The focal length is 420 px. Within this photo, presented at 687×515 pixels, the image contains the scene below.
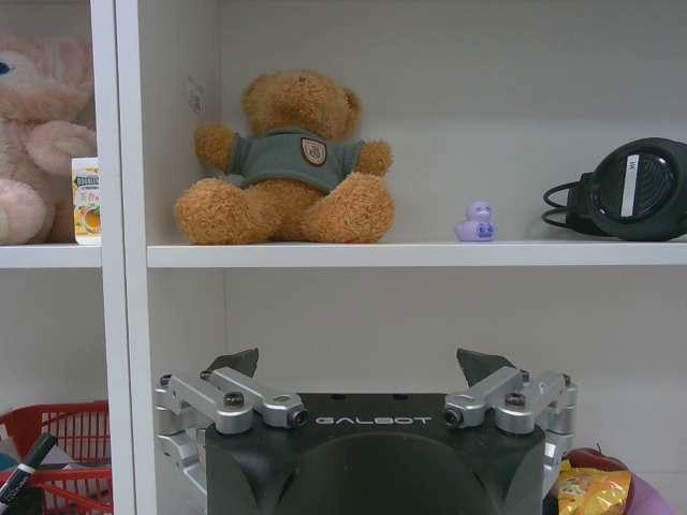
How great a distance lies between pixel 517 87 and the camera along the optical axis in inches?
22.60

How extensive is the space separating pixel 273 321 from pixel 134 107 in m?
0.341

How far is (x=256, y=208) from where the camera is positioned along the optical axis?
0.406 m

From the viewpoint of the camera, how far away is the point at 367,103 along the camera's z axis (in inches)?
22.67

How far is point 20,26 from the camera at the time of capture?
1.876 feet

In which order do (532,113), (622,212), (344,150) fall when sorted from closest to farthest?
(622,212)
(344,150)
(532,113)

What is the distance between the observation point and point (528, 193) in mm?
585

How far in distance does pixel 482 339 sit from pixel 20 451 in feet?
2.137

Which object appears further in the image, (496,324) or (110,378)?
(496,324)

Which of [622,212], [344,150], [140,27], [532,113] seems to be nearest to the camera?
[140,27]

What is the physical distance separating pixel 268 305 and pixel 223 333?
2.86 inches

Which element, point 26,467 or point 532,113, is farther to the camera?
point 532,113

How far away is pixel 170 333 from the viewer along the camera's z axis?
40.1 cm

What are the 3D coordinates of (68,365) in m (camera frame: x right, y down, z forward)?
(-0.391, 0.151, 0.604)

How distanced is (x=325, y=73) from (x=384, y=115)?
9.8 cm

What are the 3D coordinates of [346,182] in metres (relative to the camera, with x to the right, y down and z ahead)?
(0.007, -0.074, 0.398)

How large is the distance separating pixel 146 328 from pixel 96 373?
1.074ft

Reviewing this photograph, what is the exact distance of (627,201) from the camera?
40.0cm

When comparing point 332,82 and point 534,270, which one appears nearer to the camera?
point 332,82

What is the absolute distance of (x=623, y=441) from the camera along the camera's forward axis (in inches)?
24.05

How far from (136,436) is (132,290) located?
128 millimetres

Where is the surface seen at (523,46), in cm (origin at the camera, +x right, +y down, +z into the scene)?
(25.1, -29.2, 56.9)

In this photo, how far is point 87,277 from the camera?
1.952 ft
